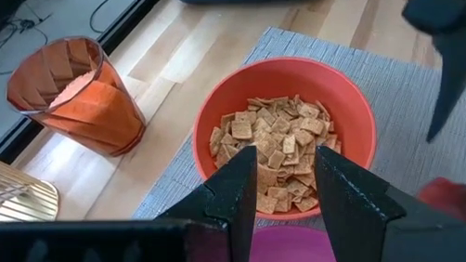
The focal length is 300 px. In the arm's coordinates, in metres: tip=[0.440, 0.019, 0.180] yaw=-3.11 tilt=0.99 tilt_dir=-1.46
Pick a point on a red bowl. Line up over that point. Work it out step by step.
Red bowl: at (279, 76)
Spot straight below the gripper: (296, 253)
Offset right in the image ≈ -0.004 m
Offset up in the image ≈ 0.154 m
Image right, in the arm's axes = (cos(yaw), sin(yaw)) = (cos(-3.11), sin(-3.11)) = (-1.000, -0.032)
Image up, in the arm's axes = (-sin(yaw), cos(yaw)) = (0.032, -1.000)
Move = offset right × image right + offset up × image up = -0.004 × (-1.000, -0.032) + 0.154 × (0.032, -1.000) = (0.009, -0.154) m
Target = tip + move = (0.440, 0.019) + (0.009, -0.154) = (0.449, -0.135) m
Distance to move = √(0.009² + (-0.154)²) = 0.154 m
Lined up already (within 0.02 m)? 0.154 ≥ 0.02, so no
